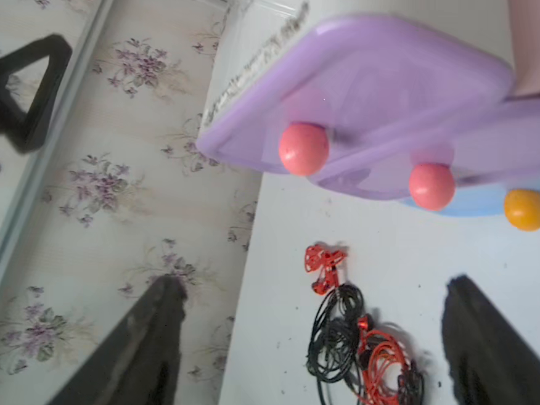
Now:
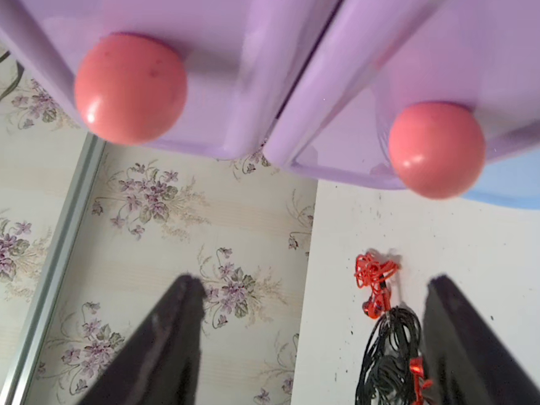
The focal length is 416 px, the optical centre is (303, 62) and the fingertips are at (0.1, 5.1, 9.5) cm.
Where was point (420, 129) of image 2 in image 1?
[426, 176]
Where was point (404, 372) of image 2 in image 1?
[350, 329]
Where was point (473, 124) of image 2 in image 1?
[449, 174]
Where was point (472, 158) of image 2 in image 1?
[449, 191]
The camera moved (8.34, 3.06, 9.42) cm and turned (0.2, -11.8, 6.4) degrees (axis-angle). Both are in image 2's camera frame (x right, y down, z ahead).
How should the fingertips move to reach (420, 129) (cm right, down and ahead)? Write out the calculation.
In image 1: (426, 176)
Lens distortion: small
Without the rotation = (426, 176) rotated by (-0.2, 11.8, -6.4) degrees = (540, 167)
Shift in x = 540 - 420 = 120 px
Pixels from centre = 540 - 303 = 237 px
Depth = (focal length × move right - pixels from centre × move ahead) / shift = (416 × 8.34 - 237 × 9.42) / 120 = (3469.44 - 2232.54) / 120 = 1236.9 / 120 = 10.3 cm
Right of the camera = (x - centre x) × depth / focal length = (420 - 303) × 10.3 / 416 = 2.9 cm
Down from the camera = (y - centre y) × depth / focal length = (129 - 62) × 10.3 / 416 = 1.7 cm
From the fingertips = (right, down, depth) - fingertips = (2.9, 1.7, 10.3) - (0.1, 5.1, 9.5) = (2.8, -3.4, 0.8) cm
Between the fingers? no
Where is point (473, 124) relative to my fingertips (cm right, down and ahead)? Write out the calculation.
In image 1: (449, 174)
Lens distortion: small
Without the rotation = (449, 174) rotated by (-0.2, 11.8, -6.4) degrees = (568, 164)
Shift in x = 568 - 473 = 95 px
Pixels from centre = 568 - 303 = 265 px
Depth = (focal length × move right - pixels from centre × move ahead) / shift = (416 × 8.34 - 265 × 9.42) / 95 = (3469.44 - 2496.3) / 95 = 973.14 / 95 = 10.2 cm
Right of the camera = (x - centre x) × depth / focal length = (473 - 303) × 10.2 / 416 = 4.2 cm
Down from the camera = (y - centre y) × depth / focal length = (124 - 62) × 10.2 / 416 = 1.5 cm
From the fingertips = (right, down, depth) - fingertips = (4.2, 1.5, 10.2) - (0.1, 5.1, 9.5) = (4.1, -3.6, 0.7) cm
Between the fingers? no
